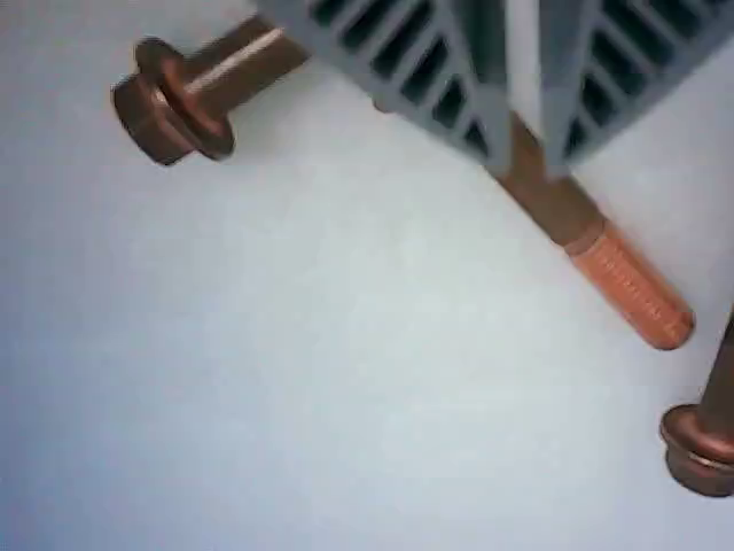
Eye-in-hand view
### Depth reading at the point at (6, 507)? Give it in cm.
roughly 17.7 cm

